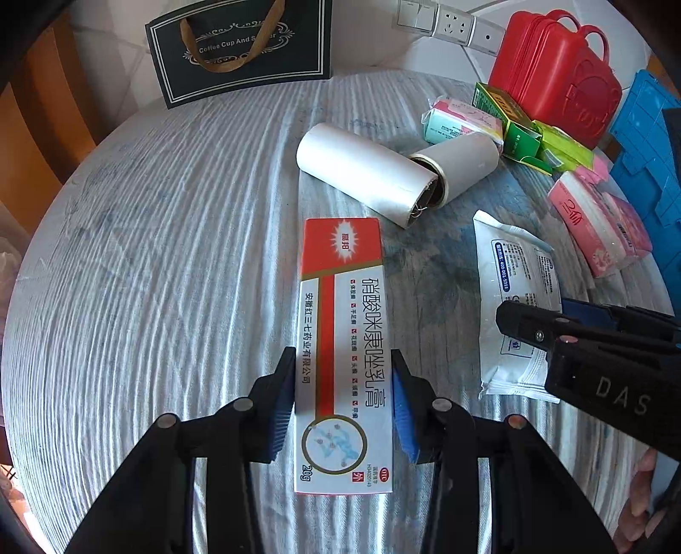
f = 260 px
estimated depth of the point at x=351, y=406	10 centimetres.
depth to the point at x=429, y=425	7 centimetres.
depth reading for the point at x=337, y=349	11 centimetres.
